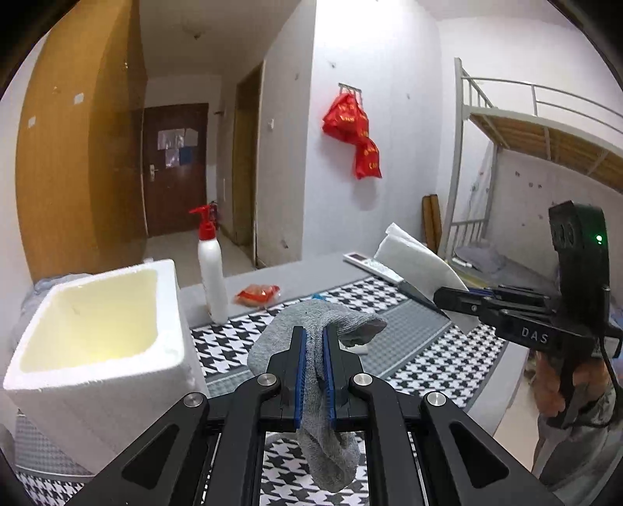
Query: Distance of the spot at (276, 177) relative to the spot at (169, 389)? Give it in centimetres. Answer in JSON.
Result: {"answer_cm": 175.7}
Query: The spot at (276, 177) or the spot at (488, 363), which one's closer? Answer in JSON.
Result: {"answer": "spot at (488, 363)"}
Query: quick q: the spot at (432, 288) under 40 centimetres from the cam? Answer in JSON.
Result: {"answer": true}
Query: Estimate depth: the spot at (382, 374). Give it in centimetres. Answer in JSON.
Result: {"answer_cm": 30.9}
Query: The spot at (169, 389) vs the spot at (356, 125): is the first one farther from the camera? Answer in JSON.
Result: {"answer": false}
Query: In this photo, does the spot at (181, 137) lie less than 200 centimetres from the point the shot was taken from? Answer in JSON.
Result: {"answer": false}
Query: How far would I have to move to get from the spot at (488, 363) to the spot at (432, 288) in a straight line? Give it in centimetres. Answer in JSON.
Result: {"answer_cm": 27.7}
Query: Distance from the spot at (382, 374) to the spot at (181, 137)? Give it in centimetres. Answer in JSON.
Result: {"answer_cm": 387.9}
